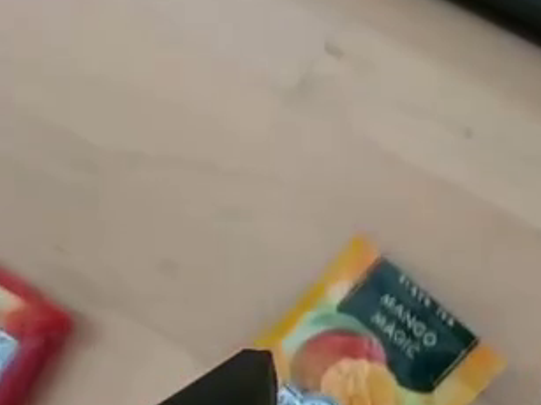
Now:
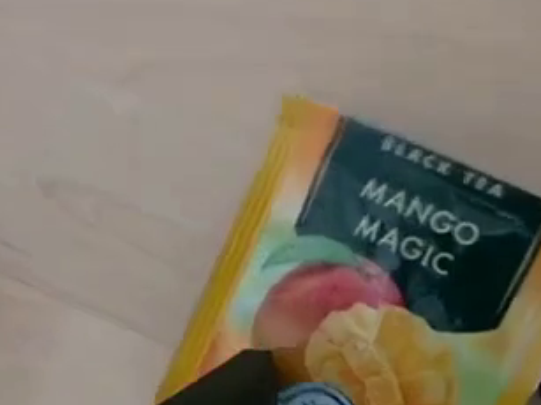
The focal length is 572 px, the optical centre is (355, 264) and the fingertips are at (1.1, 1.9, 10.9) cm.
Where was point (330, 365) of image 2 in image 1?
[336, 386]
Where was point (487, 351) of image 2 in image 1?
[422, 403]
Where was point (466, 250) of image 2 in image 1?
[426, 348]
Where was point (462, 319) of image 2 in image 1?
[413, 383]
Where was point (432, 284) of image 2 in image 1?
[404, 360]
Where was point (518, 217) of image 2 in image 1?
[457, 339]
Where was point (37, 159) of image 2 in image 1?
[160, 247]
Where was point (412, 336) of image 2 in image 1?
[385, 383]
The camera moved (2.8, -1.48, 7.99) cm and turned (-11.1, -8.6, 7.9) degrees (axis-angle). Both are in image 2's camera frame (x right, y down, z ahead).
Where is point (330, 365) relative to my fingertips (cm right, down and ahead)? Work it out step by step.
Same point in image 1: (336, 386)
Lens distortion: small
With the camera's turn undone = (336, 386) rotated by (11.1, 8.6, -7.9) degrees = (431, 270)
Disparity in x = 431 - 330 = 101 px
Pixels from centre = 431 - 355 = 76 px
Depth = (focal length × move right - pixels from centre × move ahead) / disparity = (572 × 2.8 - 76 × 7.99) / 101 = (1601.6 - 607.24) / 101 = 994.36 / 101 = 9.8 cm
Right of the camera = (x - centre x) × depth / focal length = (330 - 355) × 9.8 / 572 = -0.4 cm
Down from the camera = (y - centre y) × depth / focal length = (365 - 264) × 9.8 / 572 = 1.7 cm
Offset = (right, down, depth) - fingertips = (-0.4, 1.7, 9.8) - (1.1, 1.9, 10.9) = (-1.5, -0.2, -1.1) cm
If I closed now, would that point be between the fingertips? yes
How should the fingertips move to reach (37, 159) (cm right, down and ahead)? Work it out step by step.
Same point in image 1: (160, 247)
Lens distortion: small
With the camera's turn undone = (160, 247) rotated by (11.1, 8.6, -7.9) degrees = (241, 158)
Disparity in x = 241 - 37 = 204 px
Pixels from centre = 241 - 355 = -114 px
Depth = (focal length × move right - pixels from centre × move ahead) / disparity = (572 × 2.8 - (-114) × 7.99) / 204 = (1601.6 - (-910.86)) / 204 = 2512.46 / 204 = 12.3 cm
Right of the camera = (x - centre x) × depth / focal length = (37 - 355) × 12.3 / 572 = -6.8 cm
Down from the camera = (y - centre y) × depth / focal length = (159 - 264) × 12.3 / 572 = -2.3 cm
Offset = (right, down, depth) - fingertips = (-6.8, -2.3, 12.3) - (1.1, 1.9, 10.9) = (-7.9, -4.2, 1.4) cm
If I closed now, would that point be between the fingertips? no
